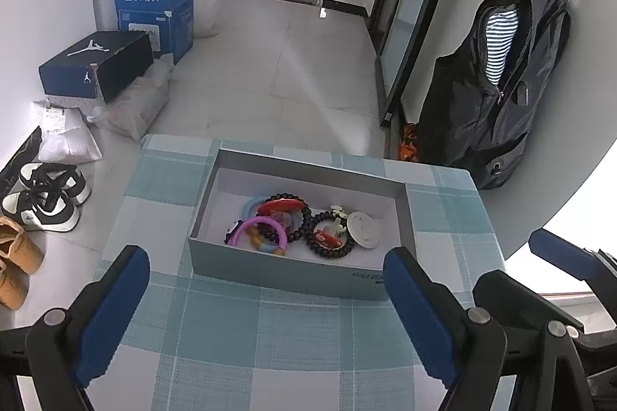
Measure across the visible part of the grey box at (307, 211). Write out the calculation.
Actual span ≈ 11.3 cm
Edge pixels: (293, 291), (316, 165)
Span in the image = √((316 − 293)² + (291 − 165)²) = 128 px
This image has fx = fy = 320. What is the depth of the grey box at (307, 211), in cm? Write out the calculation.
Depth = focal length × actual span / span in the image = 320 × 11.3 / 128 = 28.2 cm
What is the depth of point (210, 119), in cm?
107.4
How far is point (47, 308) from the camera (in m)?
0.555
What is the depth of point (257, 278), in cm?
24.6
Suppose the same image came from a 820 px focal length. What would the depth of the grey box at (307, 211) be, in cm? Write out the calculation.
Depth = focal length × actual span / span in the image = 820 × 11.3 / 128 = 72.4 cm
